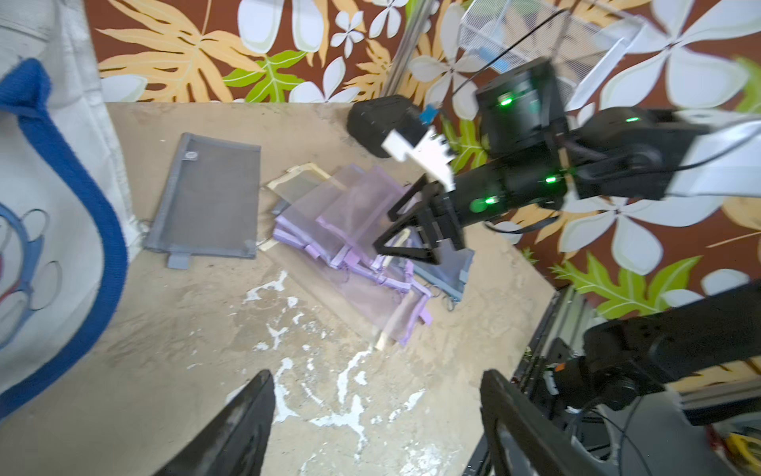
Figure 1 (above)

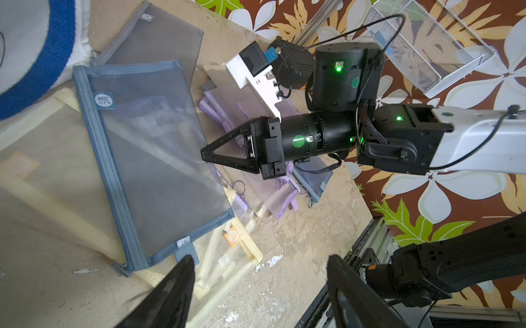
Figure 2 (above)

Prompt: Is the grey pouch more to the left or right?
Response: left

